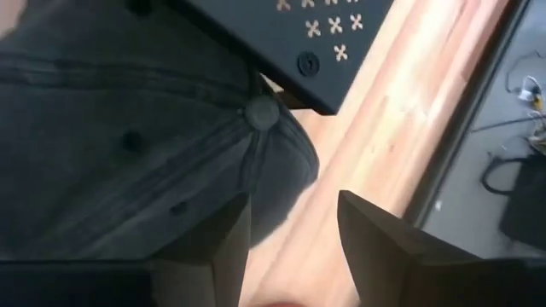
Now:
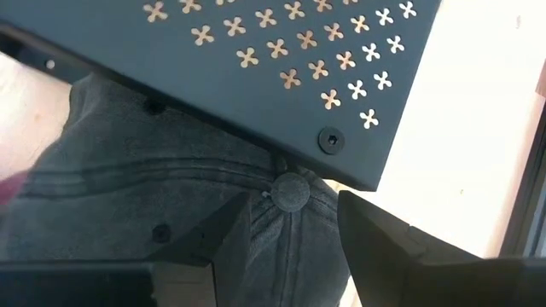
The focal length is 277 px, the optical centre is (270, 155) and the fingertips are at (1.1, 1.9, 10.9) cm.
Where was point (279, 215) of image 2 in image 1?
[249, 133]
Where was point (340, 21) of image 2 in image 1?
out of view
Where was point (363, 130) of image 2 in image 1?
[335, 61]
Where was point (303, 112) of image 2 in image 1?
[288, 35]
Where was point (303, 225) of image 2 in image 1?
[268, 145]
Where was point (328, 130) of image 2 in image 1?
[307, 55]
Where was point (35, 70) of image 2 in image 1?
out of view
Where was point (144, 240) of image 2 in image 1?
[113, 146]
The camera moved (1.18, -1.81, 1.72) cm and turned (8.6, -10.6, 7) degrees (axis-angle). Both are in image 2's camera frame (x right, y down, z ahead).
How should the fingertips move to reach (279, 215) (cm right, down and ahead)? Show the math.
Same point in image 1: (249, 133)
Lens distortion: small
Corrected for the turn = (249, 133) rotated by (-8.6, 10.6, -7) degrees = (300, 174)
Shift in y = 174 - 215 = -41 px
Pixels from centre = 174 - 155 = 19 px
Depth = (focal length · move down - pixels from centre · move ahead) / shift = (277 · (-1.81) - 19 · 1.72) / (-41) = (-501.37 - 32.68) / (-41) = -534.05 / (-41) = 13.0 cm
Right of the camera = (x - centre x) · depth / focal length = (279 - 270) · 13.0 / 277 = 0.4 cm
Down from the camera = (y - centre y) · depth / focal length = (215 - 155) · 13.0 / 277 = 2.8 cm
From the fingertips = (right, down, depth) - fingertips = (0.4, 2.8, 13.0) - (1.1, 1.9, 10.9) = (-0.7, 0.9, 2.1) cm
If I closed now, would that point be between the fingertips? no
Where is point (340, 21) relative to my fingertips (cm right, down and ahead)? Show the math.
Same point in image 1: out of view, so can't triangulate
Depth ≈ 10.1 cm
Right of the camera = (x - centre x) · depth / focal length = (340 - 270) · 10.1 / 277 = 2.6 cm
Down from the camera = (y - centre y) · depth / focal length = (21 - 155) · 10.1 / 277 = -4.9 cm
From the fingertips = (right, down, depth) - fingertips = (2.6, -4.9, 10.1) - (1.1, 1.9, 10.9) = (1.5, -6.8, -0.8) cm
If I closed now, would that point be between the fingertips? no
